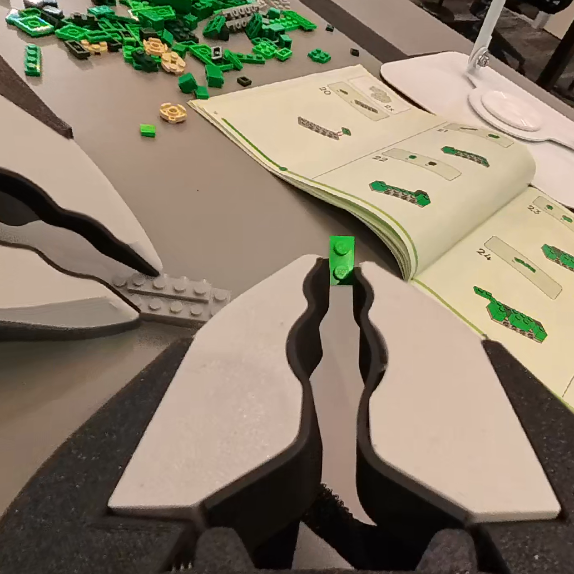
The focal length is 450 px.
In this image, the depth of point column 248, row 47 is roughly 387 mm.
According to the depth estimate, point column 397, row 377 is 83 mm from the camera.
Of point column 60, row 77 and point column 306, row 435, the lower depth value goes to point column 306, row 435.
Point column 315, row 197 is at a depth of 276 mm.
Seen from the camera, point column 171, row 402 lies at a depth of 82 mm.
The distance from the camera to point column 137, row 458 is 72 mm.
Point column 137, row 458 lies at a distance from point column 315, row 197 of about 223 mm.
